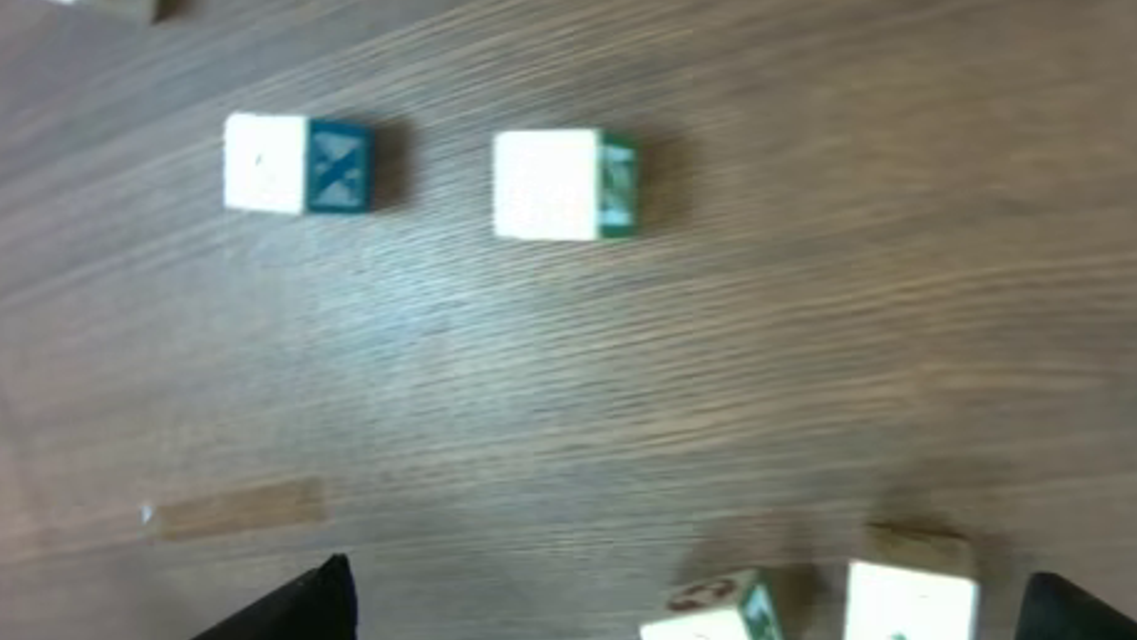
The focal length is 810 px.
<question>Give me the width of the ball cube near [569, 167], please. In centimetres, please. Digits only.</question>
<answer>4.0</answer>
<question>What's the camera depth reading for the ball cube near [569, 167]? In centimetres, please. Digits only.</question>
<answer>21.8</answer>
